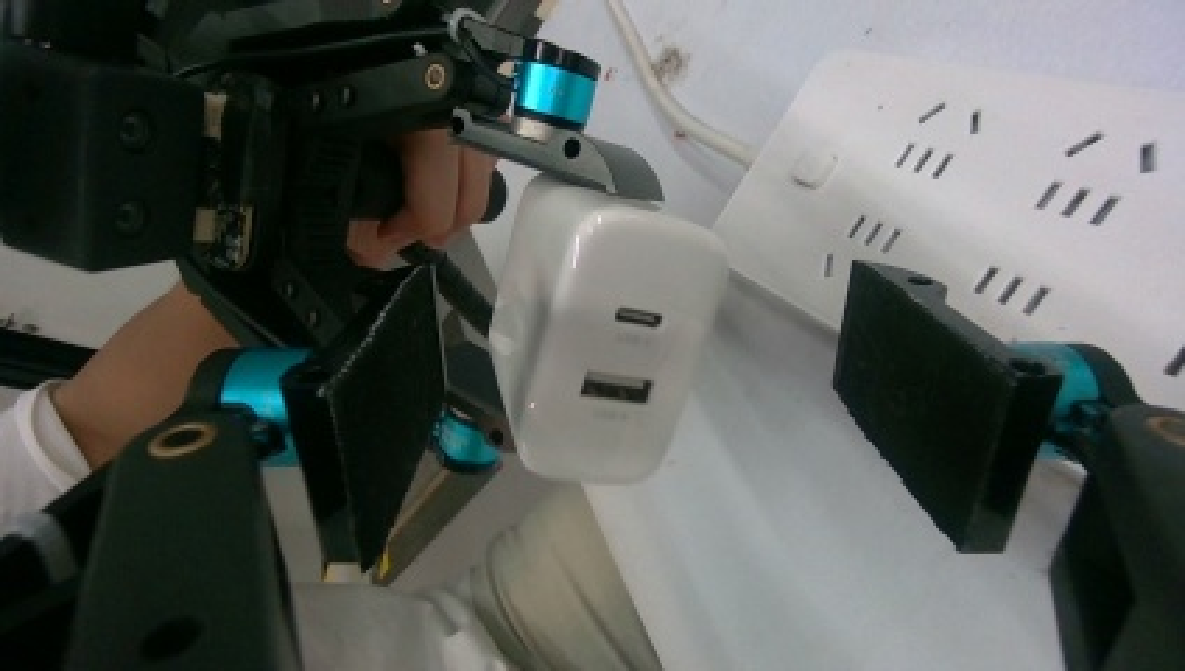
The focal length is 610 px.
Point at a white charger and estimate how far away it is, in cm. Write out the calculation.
Pixel: (616, 275)
Edge pixels: (562, 480), (634, 201)
Size in the image = √((634 − 562)² + (480 − 201)²) = 288 px
True size ≈ 4.9 cm
Distance = focal length × true size / size in the image = 610 × 4.9 / 288 = 10.4 cm
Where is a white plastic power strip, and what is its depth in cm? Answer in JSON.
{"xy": [985, 177], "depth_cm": 16.4}
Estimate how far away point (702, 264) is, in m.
0.10
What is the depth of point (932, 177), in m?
0.17
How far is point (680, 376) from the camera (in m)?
0.10
